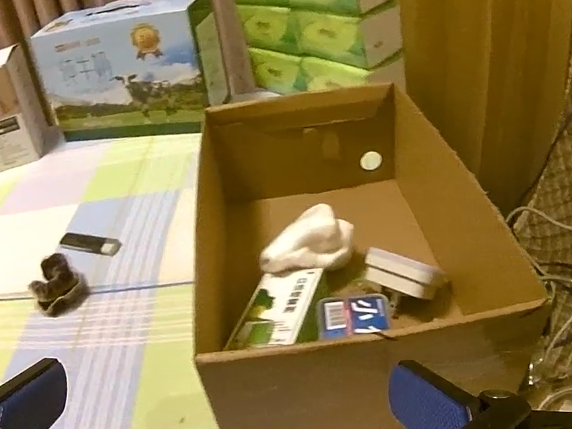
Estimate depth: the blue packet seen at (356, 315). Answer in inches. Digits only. 14.0
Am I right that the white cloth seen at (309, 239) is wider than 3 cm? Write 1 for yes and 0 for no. 1
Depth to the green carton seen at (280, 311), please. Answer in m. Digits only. 0.387
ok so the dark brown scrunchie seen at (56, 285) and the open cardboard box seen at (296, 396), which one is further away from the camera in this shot dark brown scrunchie
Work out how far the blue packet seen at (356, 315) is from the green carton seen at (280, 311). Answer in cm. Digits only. 6.2
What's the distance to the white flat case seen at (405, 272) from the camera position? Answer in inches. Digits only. 15.2
